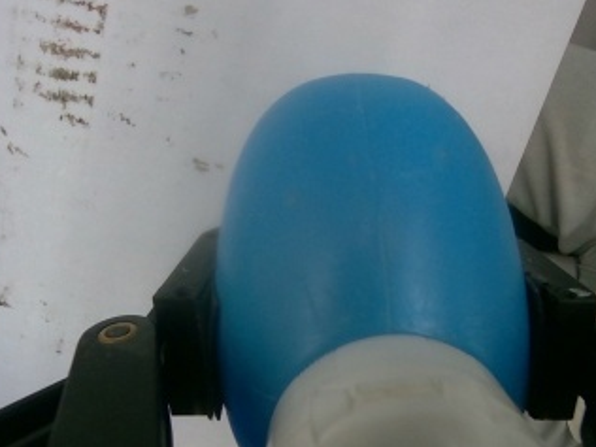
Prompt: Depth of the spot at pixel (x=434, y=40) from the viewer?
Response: 19.9cm.

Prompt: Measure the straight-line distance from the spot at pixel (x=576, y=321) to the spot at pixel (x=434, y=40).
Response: 16.7cm.

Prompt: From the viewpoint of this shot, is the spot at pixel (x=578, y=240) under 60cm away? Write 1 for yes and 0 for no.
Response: 1

